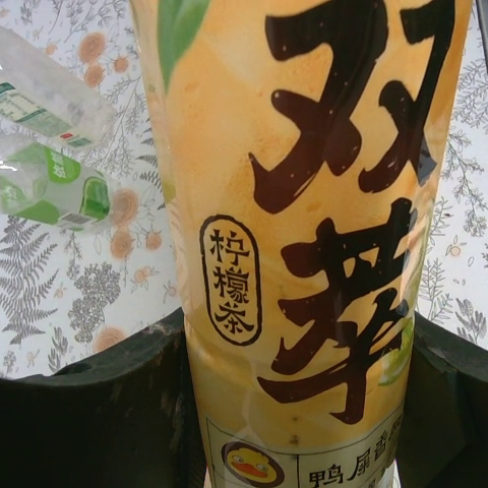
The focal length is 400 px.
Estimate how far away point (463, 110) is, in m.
0.343
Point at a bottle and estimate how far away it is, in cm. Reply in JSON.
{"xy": [22, 85], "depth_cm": 34.7}
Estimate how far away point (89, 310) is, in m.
0.414
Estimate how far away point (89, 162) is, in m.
0.450
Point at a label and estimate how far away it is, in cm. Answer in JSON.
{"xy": [0, 97], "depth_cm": 34.9}
